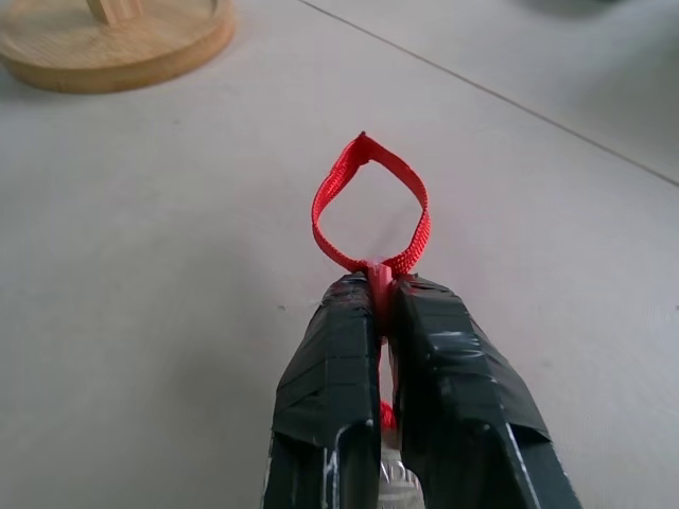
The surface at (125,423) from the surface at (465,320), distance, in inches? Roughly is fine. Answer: approx. 4 in
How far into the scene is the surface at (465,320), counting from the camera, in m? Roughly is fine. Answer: approx. 0.07 m
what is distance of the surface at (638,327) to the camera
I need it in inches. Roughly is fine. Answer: approx. 5 in
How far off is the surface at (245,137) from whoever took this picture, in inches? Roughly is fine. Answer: approx. 7 in
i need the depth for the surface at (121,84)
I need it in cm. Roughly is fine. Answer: approx. 21 cm
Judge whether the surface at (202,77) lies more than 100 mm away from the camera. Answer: yep
